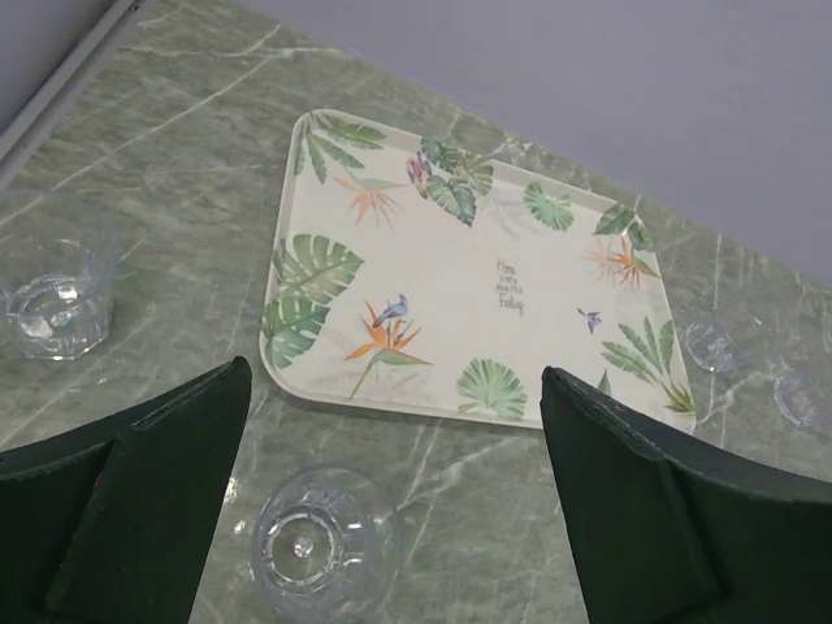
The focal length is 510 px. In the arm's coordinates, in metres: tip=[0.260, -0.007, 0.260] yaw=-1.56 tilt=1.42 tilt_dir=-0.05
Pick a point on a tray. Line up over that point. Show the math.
Tray: at (440, 272)
Where the gripper would land: (263, 505)
Gap right in the image ≈ 0.129 m
Gap up in the image ≈ 0.223 m
Image right, in the arm's axes = (cos(yaw), sin(yaw)) = (cos(-1.56), sin(-1.56)) = (0.011, -1.000)
Image up, in the arm's axes = (-sin(yaw), cos(yaw)) = (1.000, 0.011)
Move = gap right × image right + gap up × image up = 0.129 × (0.011, -1.000) + 0.223 × (1.000, 0.011) = (0.224, -0.127) m
Target = tip + move = (0.260, -0.007) + (0.224, -0.127) = (0.484, -0.134) m
Distance to move = √(0.224² + (-0.127)²) = 0.257 m
Lined up before the move (within 0.02 m)? 0.257 ≥ 0.02, so no
